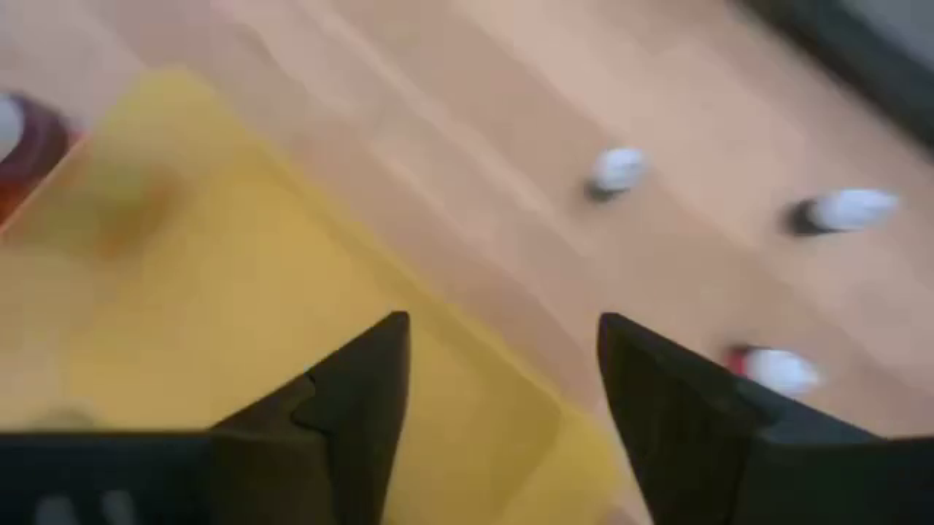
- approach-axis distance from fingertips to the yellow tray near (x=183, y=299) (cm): 13.2
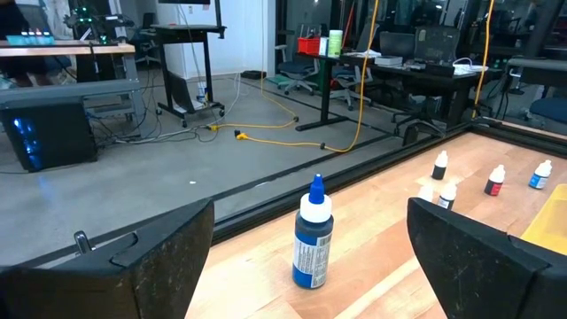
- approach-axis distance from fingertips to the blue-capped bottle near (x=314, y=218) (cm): 11.7
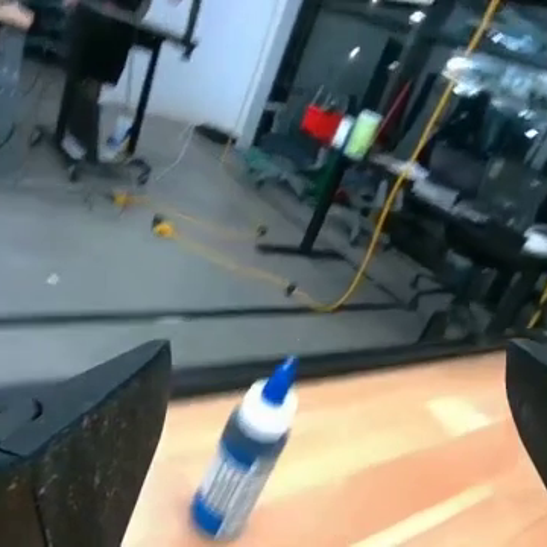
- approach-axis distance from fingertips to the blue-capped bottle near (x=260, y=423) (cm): 11.5
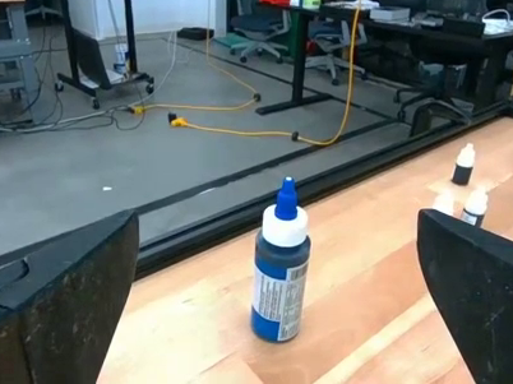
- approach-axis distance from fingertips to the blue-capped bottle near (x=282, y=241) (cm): 11.6
